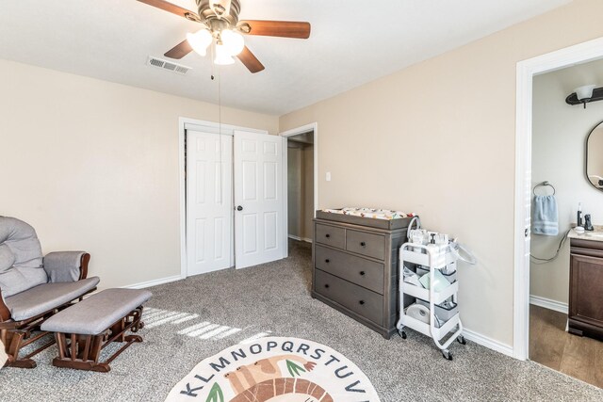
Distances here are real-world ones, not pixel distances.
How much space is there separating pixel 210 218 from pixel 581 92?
4207 millimetres

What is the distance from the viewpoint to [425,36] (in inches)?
78.7

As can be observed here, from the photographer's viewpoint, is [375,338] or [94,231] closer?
[375,338]

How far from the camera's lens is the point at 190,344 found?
2004 mm

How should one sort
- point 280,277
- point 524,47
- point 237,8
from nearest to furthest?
point 237,8, point 524,47, point 280,277

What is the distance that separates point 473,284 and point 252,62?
7.99 feet

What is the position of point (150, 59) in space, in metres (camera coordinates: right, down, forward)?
(-1.39, -1.30, 2.37)

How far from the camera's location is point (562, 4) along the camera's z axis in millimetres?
1644

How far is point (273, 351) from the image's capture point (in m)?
1.89

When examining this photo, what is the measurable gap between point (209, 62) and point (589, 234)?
3.57 m

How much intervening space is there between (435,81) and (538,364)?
228 centimetres

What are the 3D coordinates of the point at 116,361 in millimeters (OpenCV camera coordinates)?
(-1288, 1114, 1800)

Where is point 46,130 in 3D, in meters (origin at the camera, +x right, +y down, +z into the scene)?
(-2.56, -0.71, 2.59)

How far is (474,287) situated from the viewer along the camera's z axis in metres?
2.09

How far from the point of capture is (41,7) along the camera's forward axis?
169 cm

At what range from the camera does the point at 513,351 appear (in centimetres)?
186

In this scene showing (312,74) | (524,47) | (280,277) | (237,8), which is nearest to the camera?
(237,8)

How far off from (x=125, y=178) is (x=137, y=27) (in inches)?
68.5

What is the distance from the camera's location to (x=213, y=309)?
8.46 feet

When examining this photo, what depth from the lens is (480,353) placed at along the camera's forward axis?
190 cm

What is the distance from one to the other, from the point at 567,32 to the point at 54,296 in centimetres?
399

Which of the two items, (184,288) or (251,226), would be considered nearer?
(184,288)

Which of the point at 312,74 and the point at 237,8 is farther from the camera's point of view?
the point at 312,74
